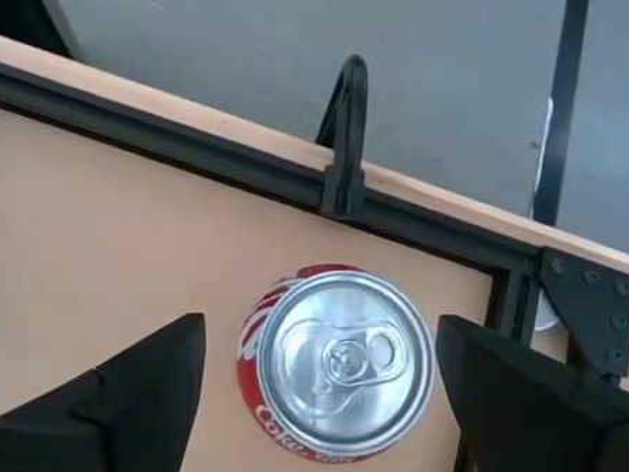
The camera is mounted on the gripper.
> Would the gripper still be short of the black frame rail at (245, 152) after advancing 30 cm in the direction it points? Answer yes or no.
No.
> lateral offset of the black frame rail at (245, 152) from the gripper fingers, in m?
0.032 m to the left.
